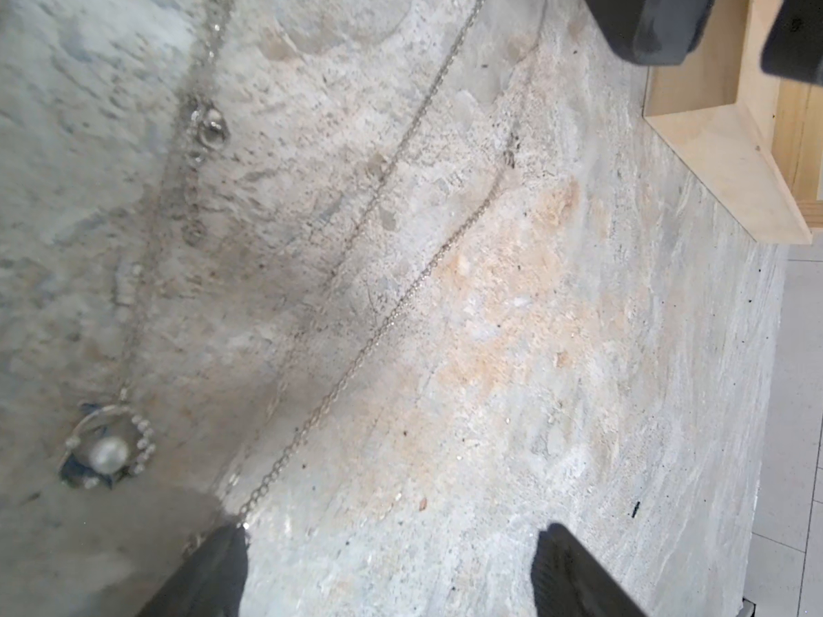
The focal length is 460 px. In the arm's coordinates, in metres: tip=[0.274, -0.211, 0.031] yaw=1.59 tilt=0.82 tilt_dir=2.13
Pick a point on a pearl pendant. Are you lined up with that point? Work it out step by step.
Pearl pendant: at (106, 453)
Going straight down, the gripper lands at: (318, 490)
Error right in the image ~ -0.045 m
Error up in the image ~ 0.024 m
Image right, in the arm's axes = (cos(yaw), sin(yaw)) = (cos(1.59), sin(1.59)) = (-0.019, 1.000)
Image up, in the arm's axes = (-sin(yaw), cos(yaw)) = (-1.000, -0.019)
Move = error right * image right + error up * image up = -0.045 * (-0.019, 1.000) + 0.024 * (-1.000, -0.019) = (-0.023, -0.045) m
Goal = tip + move = (0.274, -0.211) + (-0.023, -0.045) = (0.251, -0.256) m
Distance to move = sqrt((-0.023)**2 + (-0.045)**2) = 0.051 m
Lined up (within 0.02 m)? 0.051 >= 0.02, so no
